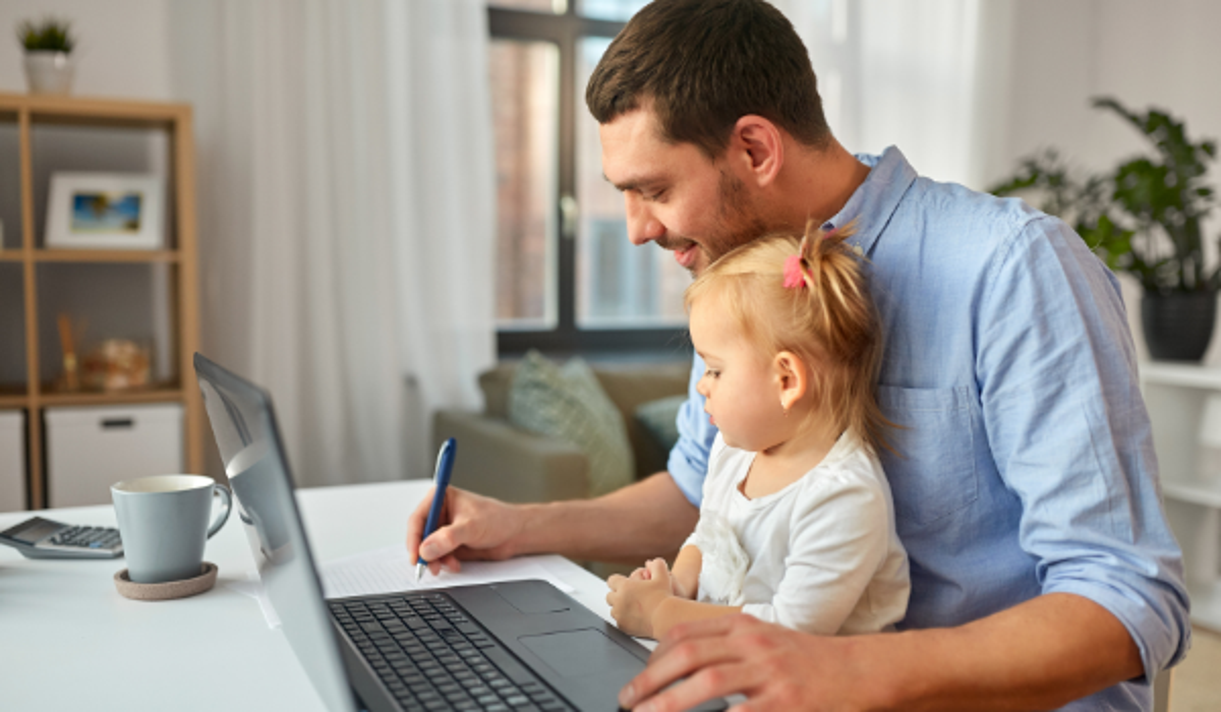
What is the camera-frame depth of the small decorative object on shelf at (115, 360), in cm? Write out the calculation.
Edges: (81, 363), (150, 363)
True span across the view ≈ 18.7 cm
Apparent span = 150 − 81 = 69 px
Focal length ≈ 1030 px
Distance from the camera = focal length × true span ÷ apparent span = 1030 × 18.7 ÷ 69 = 279.1 cm
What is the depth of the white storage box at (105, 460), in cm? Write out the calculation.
Edges: (46, 453), (183, 453)
True span across the view ≈ 35.7 cm
Apparent span = 183 − 46 = 137 px
Distance from the camera = focal length × true span ÷ apparent span = 1030 × 35.7 ÷ 137 = 268.4 cm
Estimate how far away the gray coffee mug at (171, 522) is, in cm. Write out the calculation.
Edges: (113, 508), (231, 508)
True span across the view ≈ 11.7 cm
Apparent span = 231 − 113 = 118 px
Distance from the camera = focal length × true span ÷ apparent span = 1030 × 11.7 ÷ 118 = 102.1 cm
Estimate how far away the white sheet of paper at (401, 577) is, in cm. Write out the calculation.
Edges: (320, 572), (548, 569)
True span across the view ≈ 24.3 cm
Apparent span = √((548 − 320)² + (572 − 569)²) = 228 px
Distance from the camera = focal length × true span ÷ apparent span = 1030 × 24.3 ÷ 228 = 109.8 cm
